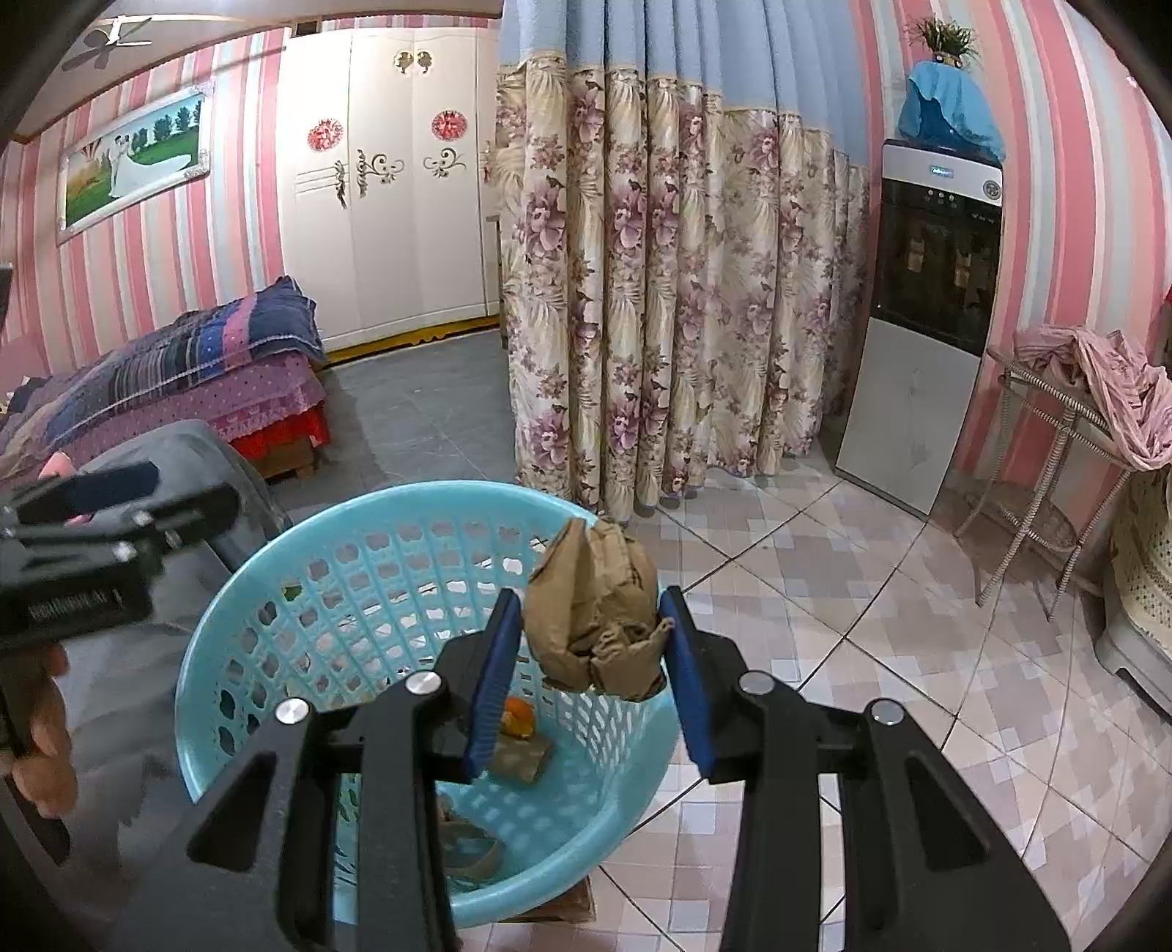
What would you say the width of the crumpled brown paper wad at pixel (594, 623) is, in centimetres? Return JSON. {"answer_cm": 3}
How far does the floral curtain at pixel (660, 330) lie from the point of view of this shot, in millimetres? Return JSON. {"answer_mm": 801}
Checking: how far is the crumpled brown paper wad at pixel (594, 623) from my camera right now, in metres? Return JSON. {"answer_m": 0.10}
